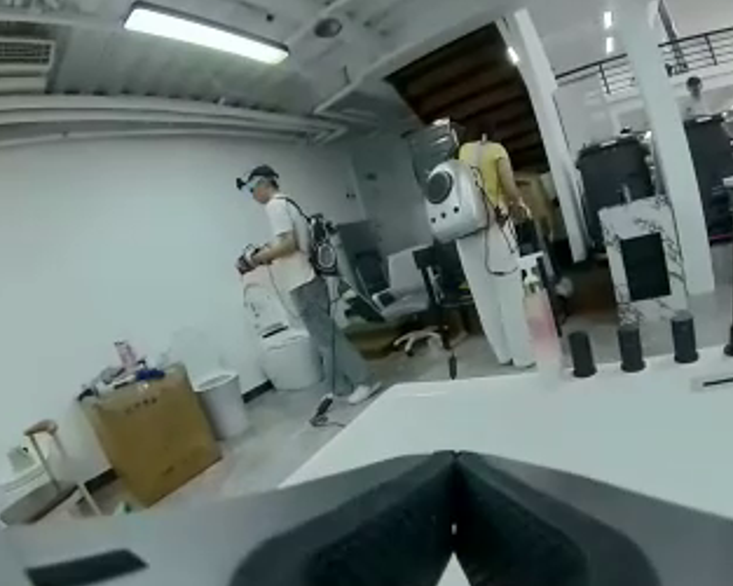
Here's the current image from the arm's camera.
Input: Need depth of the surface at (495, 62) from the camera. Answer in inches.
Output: 119.6 inches.
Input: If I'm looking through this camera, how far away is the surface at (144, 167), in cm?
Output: 287.4 centimetres.
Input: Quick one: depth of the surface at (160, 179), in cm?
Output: 298.2 centimetres.
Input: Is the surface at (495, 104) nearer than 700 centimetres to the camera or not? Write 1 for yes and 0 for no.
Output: 1
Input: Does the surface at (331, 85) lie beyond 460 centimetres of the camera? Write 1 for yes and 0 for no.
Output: 0
